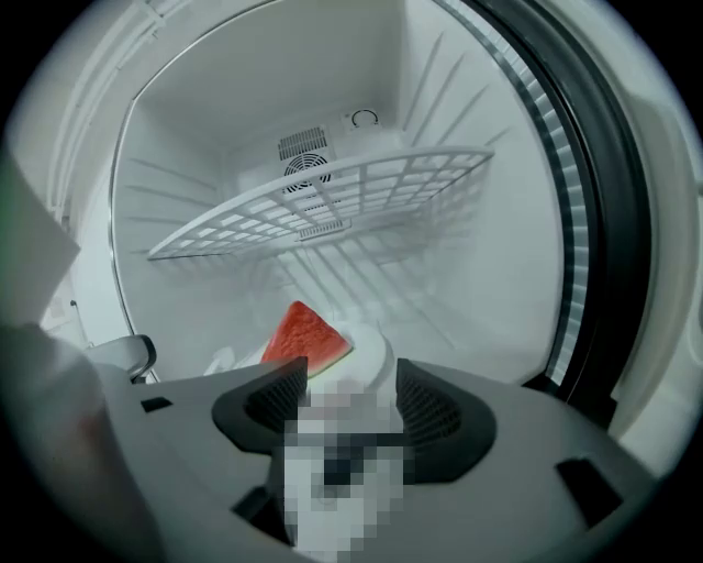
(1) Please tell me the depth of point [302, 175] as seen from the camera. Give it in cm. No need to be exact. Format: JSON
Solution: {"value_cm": 10}
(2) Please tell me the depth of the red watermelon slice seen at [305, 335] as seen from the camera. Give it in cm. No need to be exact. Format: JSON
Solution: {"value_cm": 15}
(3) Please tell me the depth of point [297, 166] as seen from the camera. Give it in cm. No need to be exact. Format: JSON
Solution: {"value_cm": 24}
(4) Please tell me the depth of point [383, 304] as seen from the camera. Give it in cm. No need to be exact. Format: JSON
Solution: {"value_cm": 29}
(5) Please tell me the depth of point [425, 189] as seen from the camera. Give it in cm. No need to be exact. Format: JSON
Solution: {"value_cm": 18}
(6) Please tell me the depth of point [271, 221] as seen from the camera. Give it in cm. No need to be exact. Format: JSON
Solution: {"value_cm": 17}
